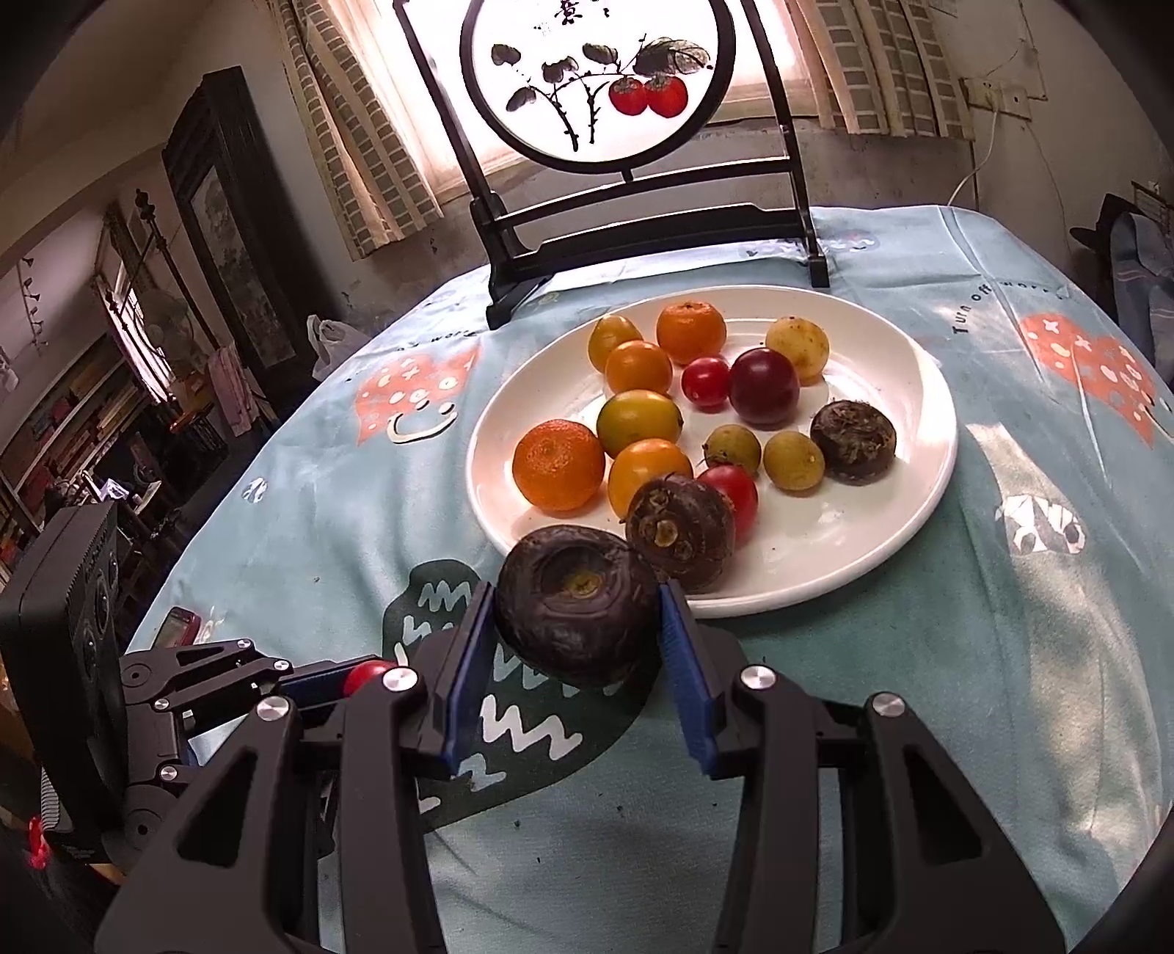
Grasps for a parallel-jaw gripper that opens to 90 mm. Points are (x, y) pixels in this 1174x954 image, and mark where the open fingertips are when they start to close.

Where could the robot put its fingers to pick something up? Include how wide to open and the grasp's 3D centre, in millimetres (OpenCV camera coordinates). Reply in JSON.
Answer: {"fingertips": [[676, 383], [812, 420]], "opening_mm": 87, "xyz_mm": [85, -43, 232]}

